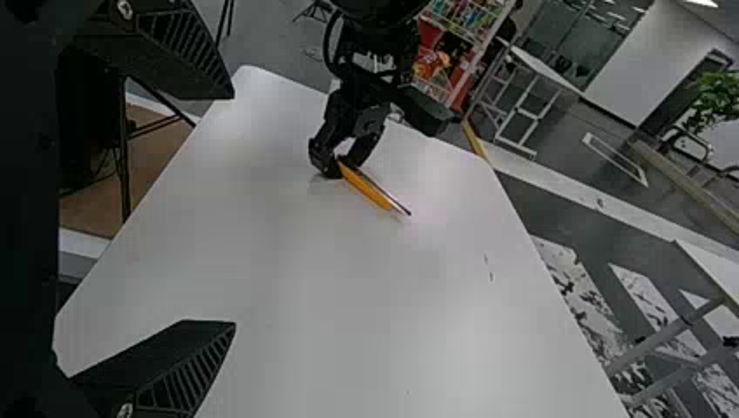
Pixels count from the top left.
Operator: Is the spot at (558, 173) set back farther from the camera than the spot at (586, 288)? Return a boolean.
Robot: True
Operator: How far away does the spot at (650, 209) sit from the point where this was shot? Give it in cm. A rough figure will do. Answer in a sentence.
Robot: Relative to the camera, the spot at (650, 209) sits at a depth of 416 centimetres.
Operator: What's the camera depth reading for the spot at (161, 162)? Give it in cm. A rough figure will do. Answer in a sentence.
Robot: The spot at (161, 162) appears at a camera distance of 133 centimetres.
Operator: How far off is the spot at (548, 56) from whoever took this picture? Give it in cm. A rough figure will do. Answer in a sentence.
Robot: Measured from the camera, the spot at (548, 56) is 622 centimetres away.
